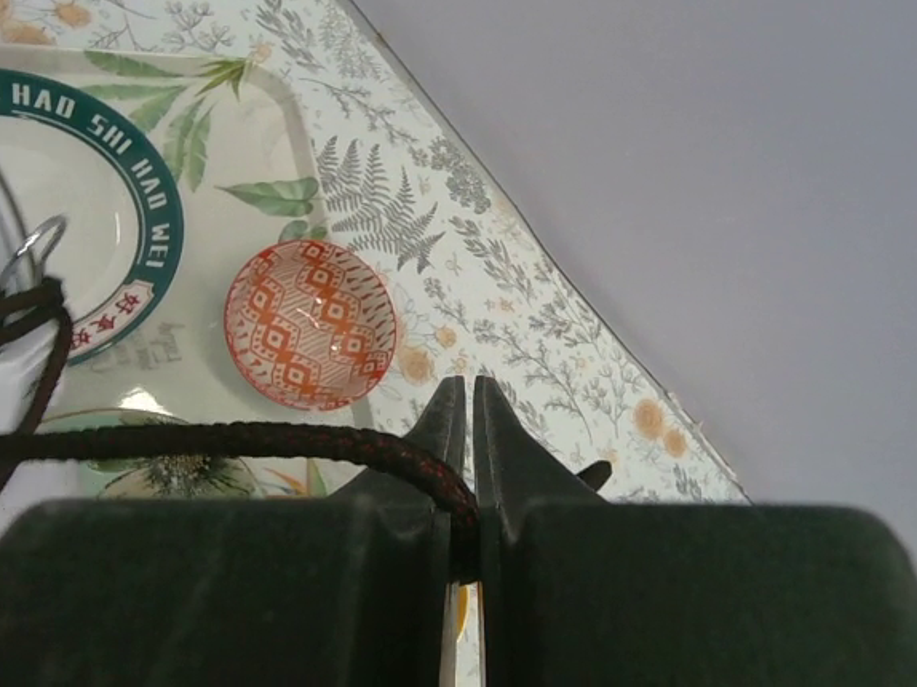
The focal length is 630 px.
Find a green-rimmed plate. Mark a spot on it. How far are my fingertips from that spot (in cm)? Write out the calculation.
Where the fingertips would meet: pixel (470, 391), depth ≈ 14.9 cm
Green-rimmed plate: pixel (72, 158), depth ≈ 41.4 cm
Forward = object depth - fingertip depth = 41.4 - 14.9 = 26.5 cm
Right of the fingertips ≈ -26.8 cm
Down from the fingertips ≈ -12.0 cm
Total distance = √(forward² + right² + down²) = √(26.5² + (-26.8)² + (-12.0)²) = 39.6 cm
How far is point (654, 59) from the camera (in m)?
0.454
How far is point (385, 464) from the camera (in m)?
0.086
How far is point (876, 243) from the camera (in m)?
0.436
